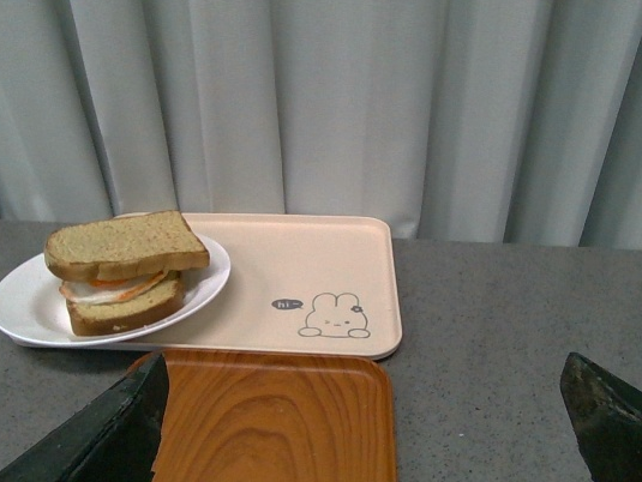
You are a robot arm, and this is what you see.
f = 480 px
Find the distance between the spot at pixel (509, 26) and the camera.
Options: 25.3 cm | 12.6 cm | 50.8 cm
50.8 cm

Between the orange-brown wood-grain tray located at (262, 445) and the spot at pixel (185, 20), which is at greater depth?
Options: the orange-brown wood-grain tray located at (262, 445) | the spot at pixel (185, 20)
the spot at pixel (185, 20)

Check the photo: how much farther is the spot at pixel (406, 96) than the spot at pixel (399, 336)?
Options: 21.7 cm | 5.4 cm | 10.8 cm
10.8 cm

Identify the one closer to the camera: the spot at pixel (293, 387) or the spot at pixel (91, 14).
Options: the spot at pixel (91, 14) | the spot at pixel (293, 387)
the spot at pixel (293, 387)

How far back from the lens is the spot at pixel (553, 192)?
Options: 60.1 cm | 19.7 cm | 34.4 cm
60.1 cm

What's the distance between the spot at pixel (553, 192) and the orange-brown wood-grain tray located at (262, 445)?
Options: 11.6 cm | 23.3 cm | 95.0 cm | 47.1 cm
47.1 cm

